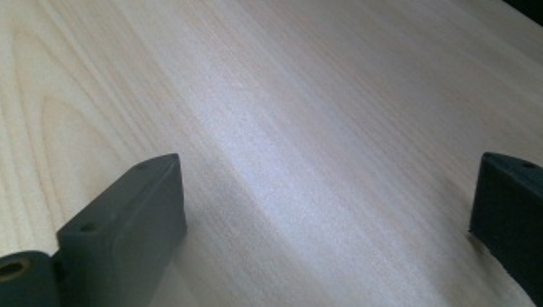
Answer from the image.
* **depth at the spot at <518, 266> (inches):** 2.8
* **the spot at <413, 17> vs the spot at <365, 279> nearer:** spot at <365, 279>
* **depth of the spot at <338, 97> (inches):** 4.8
* **the spot at <311, 20> or the spot at <370, 157> in front:** spot at <370, 157>
* **measured depth of the spot at <77, 35> (inches):** 5.7
